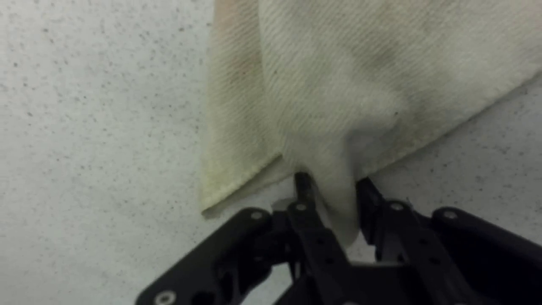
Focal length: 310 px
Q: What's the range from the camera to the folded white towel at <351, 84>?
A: 5.0 in
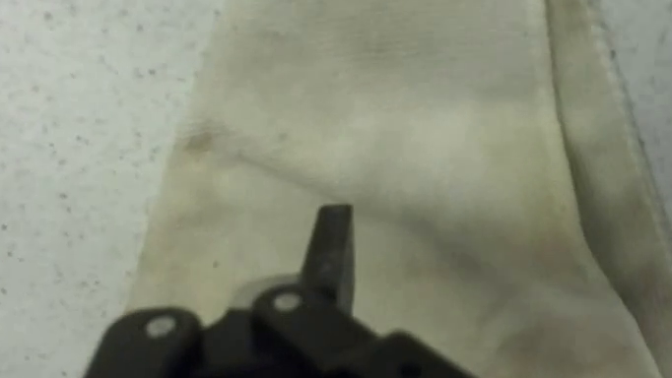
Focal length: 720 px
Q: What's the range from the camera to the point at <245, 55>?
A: 8.7 in
